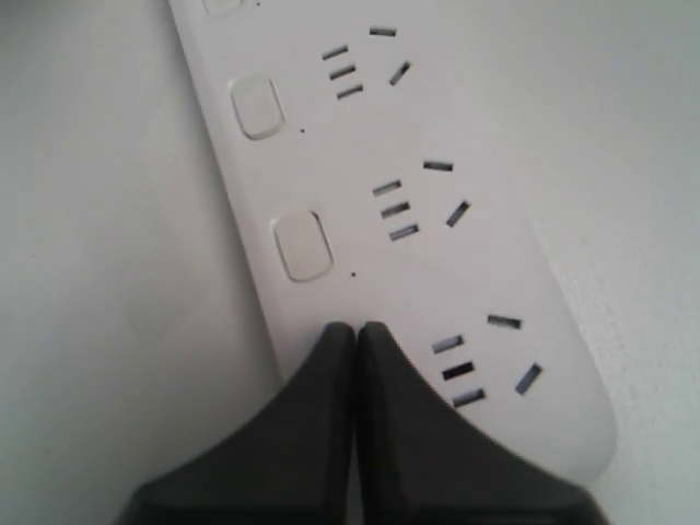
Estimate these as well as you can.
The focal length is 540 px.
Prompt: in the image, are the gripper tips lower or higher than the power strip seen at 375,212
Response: Lower

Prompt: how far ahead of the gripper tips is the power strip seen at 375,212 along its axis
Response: Roughly 3.2 cm

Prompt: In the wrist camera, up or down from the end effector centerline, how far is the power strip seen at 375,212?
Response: 3.2 cm up

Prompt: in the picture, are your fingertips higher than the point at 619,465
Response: Yes

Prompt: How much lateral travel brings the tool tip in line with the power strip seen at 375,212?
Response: 0.6 cm to the right

